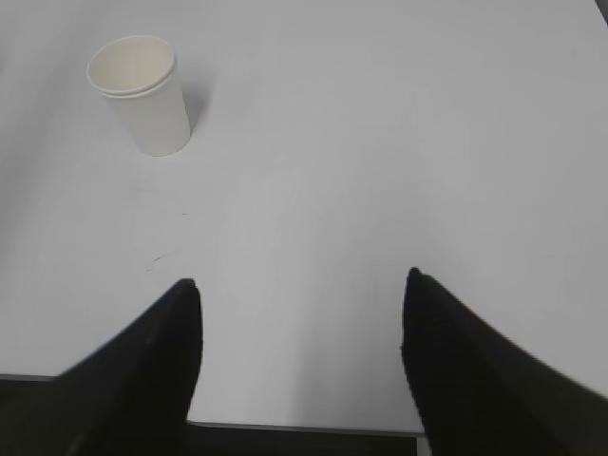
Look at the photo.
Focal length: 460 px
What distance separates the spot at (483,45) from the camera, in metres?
0.512 m.
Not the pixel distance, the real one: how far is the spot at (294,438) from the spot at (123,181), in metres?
0.264 m.
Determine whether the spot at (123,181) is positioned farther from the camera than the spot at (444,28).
No.
